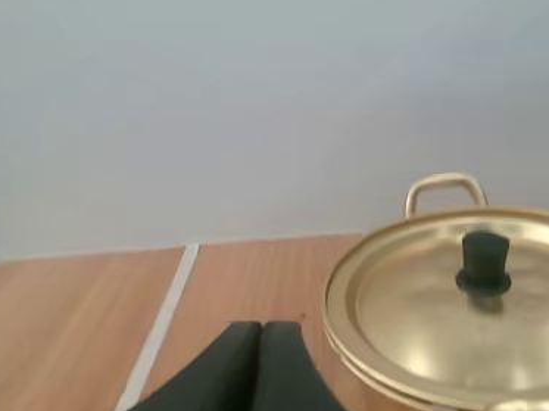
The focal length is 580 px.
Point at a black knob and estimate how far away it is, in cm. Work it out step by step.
Location: (482, 261)
Edge pixels: (483, 229), (483, 293)
Size in pixels = 293 - 229 = 64 px
True size ≈ 3.2 cm
Distance = focal length * true size / size in pixels = 580 * 3.2 / 64 = 29.0 cm
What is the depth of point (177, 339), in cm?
39.9
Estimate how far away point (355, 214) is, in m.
0.506
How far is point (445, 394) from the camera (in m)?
0.233
